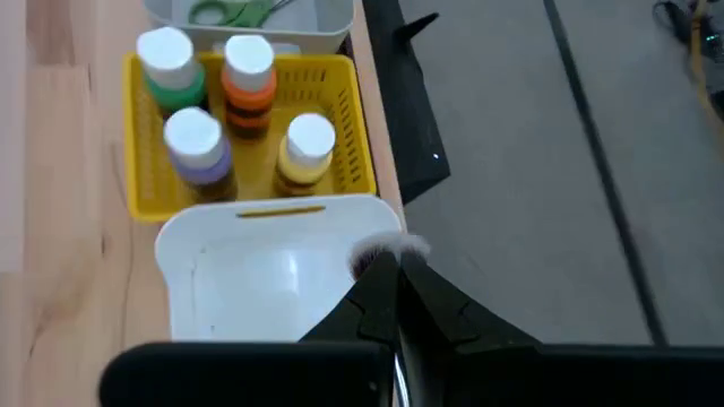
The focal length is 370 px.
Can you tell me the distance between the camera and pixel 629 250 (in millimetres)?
1537

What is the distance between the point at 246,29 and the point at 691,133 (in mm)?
2407

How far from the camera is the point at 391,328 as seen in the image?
64 mm

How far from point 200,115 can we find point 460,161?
130.3 cm

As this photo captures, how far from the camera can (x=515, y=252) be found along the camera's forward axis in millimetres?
1371

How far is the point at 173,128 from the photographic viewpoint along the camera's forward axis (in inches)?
7.35

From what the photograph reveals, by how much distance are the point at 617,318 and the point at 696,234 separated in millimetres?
673

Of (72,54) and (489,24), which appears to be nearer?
(72,54)

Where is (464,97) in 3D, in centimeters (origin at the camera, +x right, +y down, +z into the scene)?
(41.2, -43.5, 148.7)

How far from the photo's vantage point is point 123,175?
268 millimetres

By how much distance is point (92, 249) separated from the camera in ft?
0.82

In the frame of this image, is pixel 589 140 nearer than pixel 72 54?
No

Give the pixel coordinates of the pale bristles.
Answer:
(385,241)

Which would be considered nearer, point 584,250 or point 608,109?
point 584,250

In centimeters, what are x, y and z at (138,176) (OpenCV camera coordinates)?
(-13.5, -1.7, 22.0)

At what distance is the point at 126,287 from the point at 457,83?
57.88 inches

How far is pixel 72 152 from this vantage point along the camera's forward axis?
26.1 centimetres

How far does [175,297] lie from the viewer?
0.697ft
